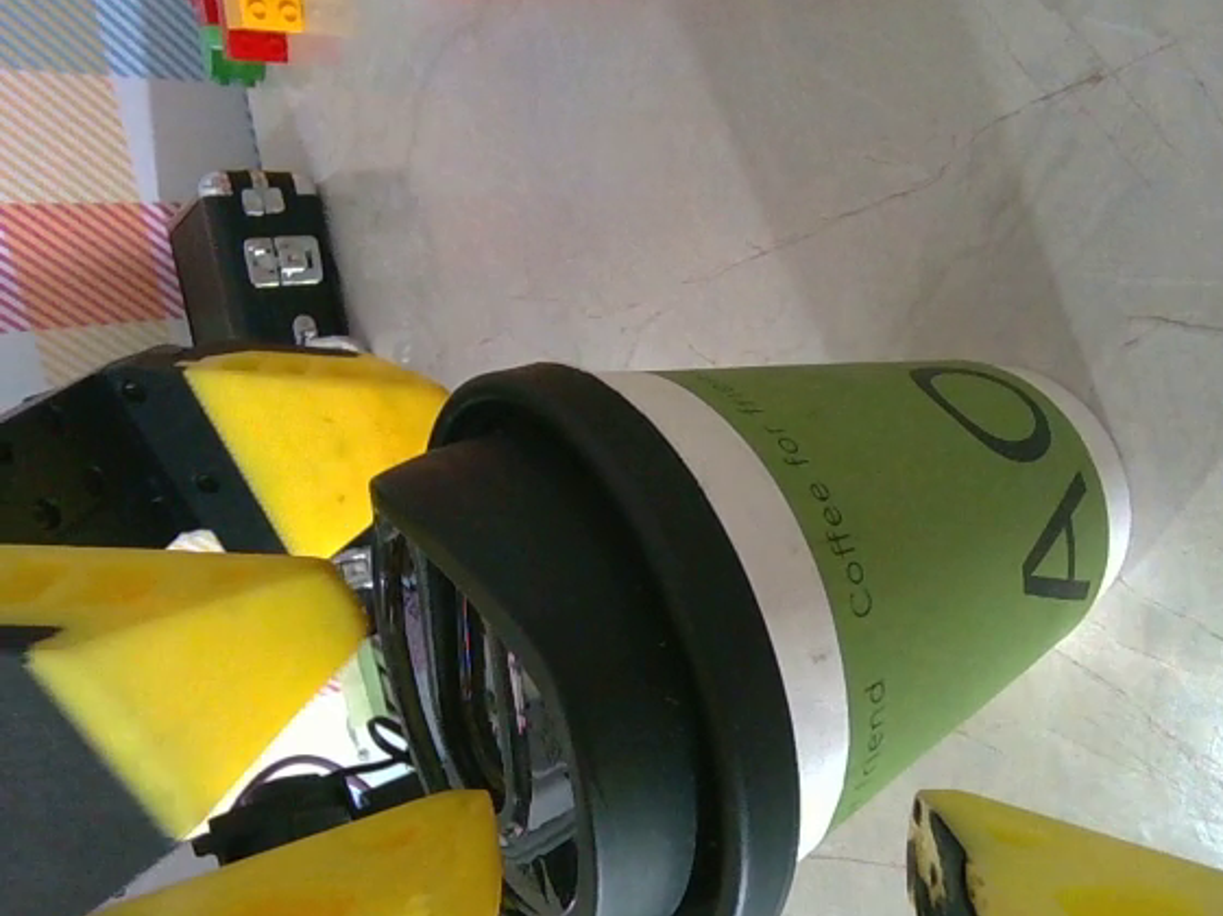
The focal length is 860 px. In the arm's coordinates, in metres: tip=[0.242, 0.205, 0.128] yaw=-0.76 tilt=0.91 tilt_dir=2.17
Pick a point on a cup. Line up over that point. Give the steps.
Cup: pixel (916, 555)
Spot straight below the gripper: (708, 832)
Gap right in the picture ≈ -0.004 m
Gap up in the picture ≈ 0.023 m
Picture right, in the arm's axes = (cos(yaw), sin(yaw)) = (cos(-0.76), sin(-0.76)) = (0.725, -0.689)
Picture up, in the arm's axes = (-sin(yaw), cos(yaw)) = (0.689, 0.725)
Move = gap right * picture right + gap up * picture up = -0.004 * (0.725, -0.689) + 0.023 * (0.689, 0.725) = (0.013, 0.019) m
New position = tip + move = (0.242, 0.205) + (0.013, 0.019) = (0.255, 0.224) m
Distance to move = sqrt(0.013^2 + 0.019^2) = 0.023 m
Lined up to begin with (within 0.02 m)? 0.023 >= 0.02, so no
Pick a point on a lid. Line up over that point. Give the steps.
Lid: pixel (633, 707)
Spot straight below the gripper: (708, 832)
Gap right in the picture ≈ -0.003 m
Gap up in the picture ≈ 0.016 m
Picture right, in the arm's axes = (cos(yaw), sin(yaw)) = (cos(-0.76), sin(-0.76)) = (0.725, -0.689)
Picture up, in the arm's axes = (-sin(yaw), cos(yaw)) = (0.689, 0.725)
Move = gap right * picture right + gap up * picture up = -0.003 * (0.725, -0.689) + 0.016 * (0.689, 0.725) = (0.009, 0.014) m
New position = tip + move = (0.242, 0.205) + (0.009, 0.014) = (0.251, 0.219) m
Distance to move = sqrt(0.009^2 + 0.014^2) = 0.017 m
Lined up to begin with (within 0.02 m)? 0.017 < 0.02, so yes
